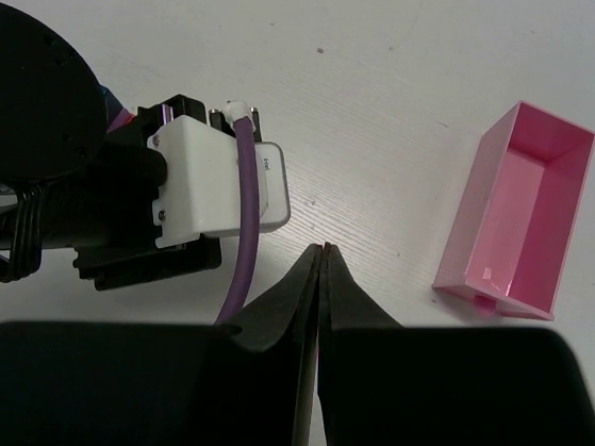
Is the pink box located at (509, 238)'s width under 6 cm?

No.

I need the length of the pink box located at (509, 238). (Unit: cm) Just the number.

17.8

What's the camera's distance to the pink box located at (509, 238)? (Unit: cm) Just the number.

39.7

